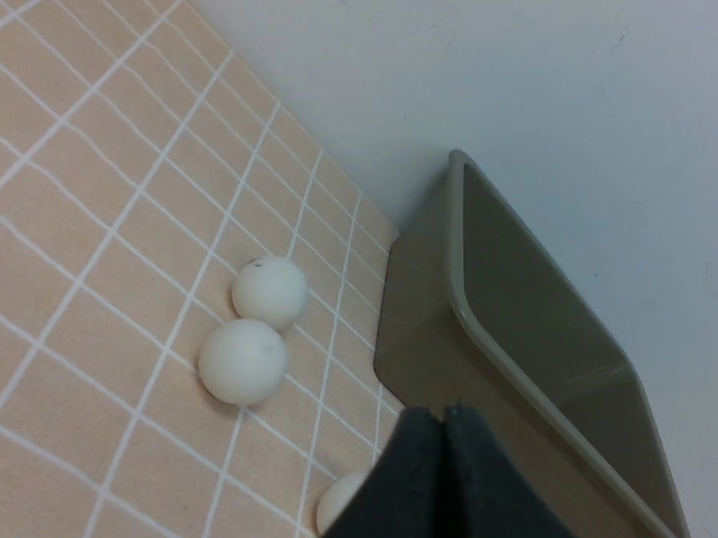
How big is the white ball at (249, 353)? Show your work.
Physical span ~ 3.9 cm
Edge pixels: (216, 396), (270, 327)
Span in the image = sqrt((270 - 216)**2 + (396 - 327)**2) = 88 px
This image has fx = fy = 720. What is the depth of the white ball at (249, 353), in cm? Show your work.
Depth = focal length * physical span / span in the image = 720 * 3.9 / 88 = 31.9 cm
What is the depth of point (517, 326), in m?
0.658
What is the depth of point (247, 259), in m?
0.415
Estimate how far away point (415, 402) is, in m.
0.473
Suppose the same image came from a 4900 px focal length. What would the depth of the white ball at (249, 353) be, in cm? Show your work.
Depth = focal length * physical span / span in the image = 4900 * 3.9 / 88 = 217.2 cm
